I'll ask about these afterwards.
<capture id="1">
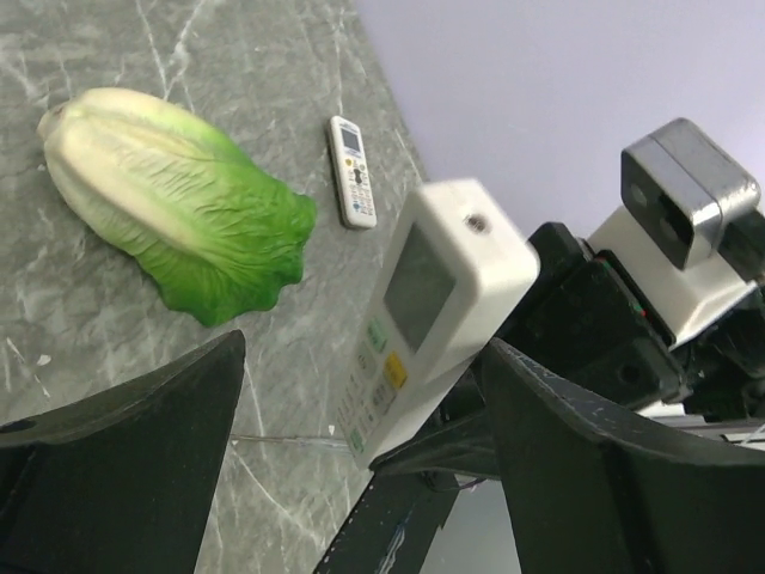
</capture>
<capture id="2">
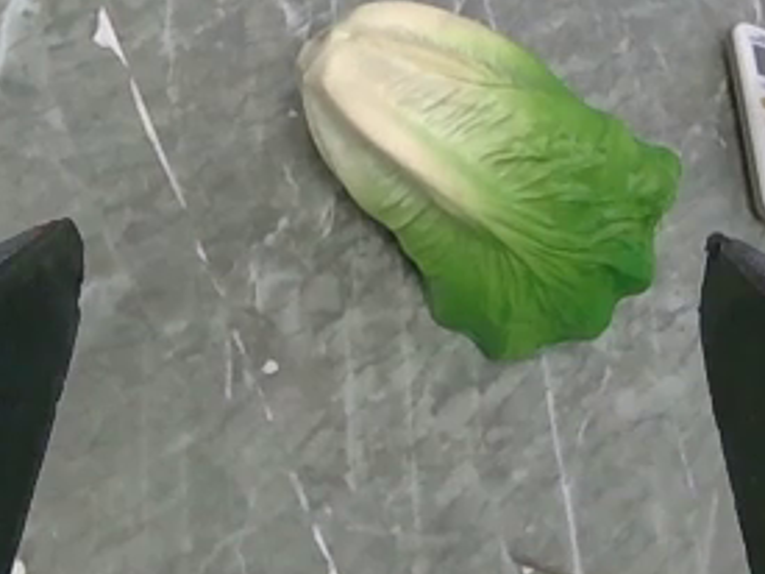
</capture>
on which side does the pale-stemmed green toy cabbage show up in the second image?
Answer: Right.
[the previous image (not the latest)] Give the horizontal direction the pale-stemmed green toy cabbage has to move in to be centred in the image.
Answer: Right.
